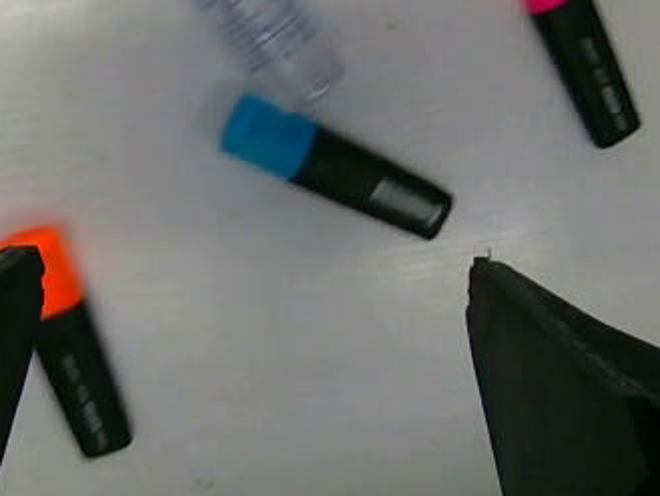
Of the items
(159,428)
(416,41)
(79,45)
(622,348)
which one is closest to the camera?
(622,348)

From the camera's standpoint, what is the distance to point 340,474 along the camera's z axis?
1.285 ft

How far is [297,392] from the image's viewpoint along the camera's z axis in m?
0.371

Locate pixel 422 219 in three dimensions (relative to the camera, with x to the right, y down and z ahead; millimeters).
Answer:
(39, -13, 345)

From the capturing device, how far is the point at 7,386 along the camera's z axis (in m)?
0.133

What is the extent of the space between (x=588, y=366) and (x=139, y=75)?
0.820ft

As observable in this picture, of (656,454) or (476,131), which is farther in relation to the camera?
(476,131)

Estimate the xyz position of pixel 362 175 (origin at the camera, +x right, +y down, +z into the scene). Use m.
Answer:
(0.013, -0.030, 0.329)

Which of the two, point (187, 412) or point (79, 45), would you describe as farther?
point (187, 412)

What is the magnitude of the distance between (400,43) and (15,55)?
0.156m

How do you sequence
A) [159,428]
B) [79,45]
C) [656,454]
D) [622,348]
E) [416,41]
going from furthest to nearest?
[159,428] → [416,41] → [79,45] → [622,348] → [656,454]

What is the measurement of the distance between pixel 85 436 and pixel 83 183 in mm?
109

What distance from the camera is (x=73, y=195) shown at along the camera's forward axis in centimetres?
31.4

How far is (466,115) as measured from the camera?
34.7cm

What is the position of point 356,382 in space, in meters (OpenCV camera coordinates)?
(0.012, 0.062, 0.377)

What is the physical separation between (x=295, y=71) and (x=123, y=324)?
13.2 cm

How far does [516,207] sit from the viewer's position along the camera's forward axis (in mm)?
368

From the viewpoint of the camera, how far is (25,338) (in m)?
0.142

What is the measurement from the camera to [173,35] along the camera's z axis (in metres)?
0.303

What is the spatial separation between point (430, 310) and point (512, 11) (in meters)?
0.139

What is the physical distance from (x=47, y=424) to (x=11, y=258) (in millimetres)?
232

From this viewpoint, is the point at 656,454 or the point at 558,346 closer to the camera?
the point at 656,454

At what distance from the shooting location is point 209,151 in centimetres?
32.3
